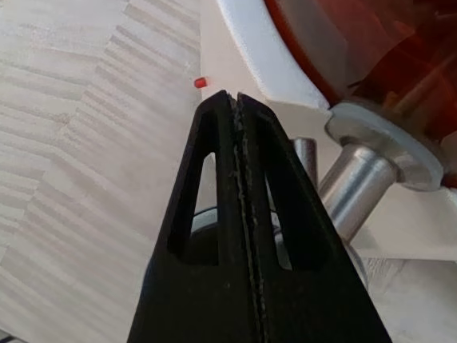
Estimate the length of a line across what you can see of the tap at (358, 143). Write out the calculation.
Real span ≈ 2.5 cm
Opposite edges: (335, 105), (387, 189)
Apparent span = √((387 - 335)² + (189 - 105)²) = 99 px
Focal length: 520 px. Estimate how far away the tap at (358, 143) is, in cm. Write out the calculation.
Distance = focal length · real span / apparent span = 520 · 2.5 / 99 = 13.1 cm
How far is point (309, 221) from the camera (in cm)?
9.3
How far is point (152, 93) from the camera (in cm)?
38.1
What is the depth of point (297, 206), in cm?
9.7
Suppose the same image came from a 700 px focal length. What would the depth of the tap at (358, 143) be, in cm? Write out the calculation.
Distance = focal length · real span / apparent span = 700 · 2.5 / 99 = 17.7 cm
